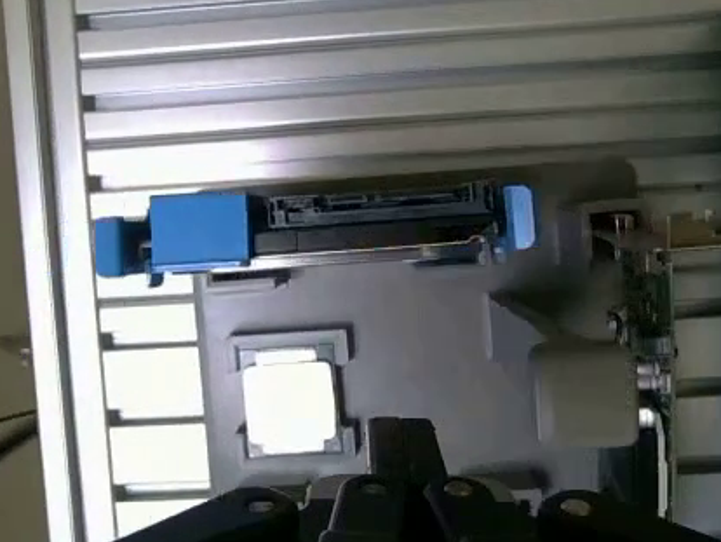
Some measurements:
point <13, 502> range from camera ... 1254 mm
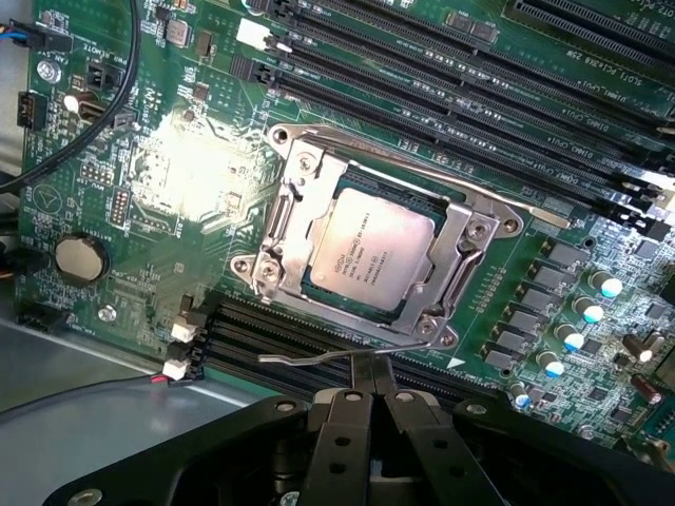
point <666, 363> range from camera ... 175 mm
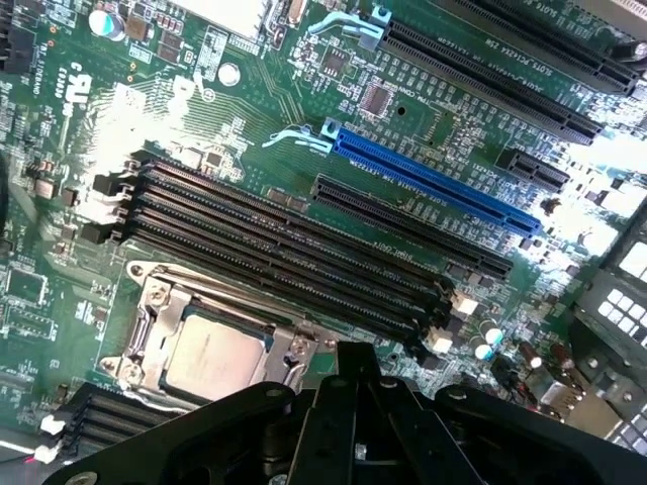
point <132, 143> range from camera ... 156 mm
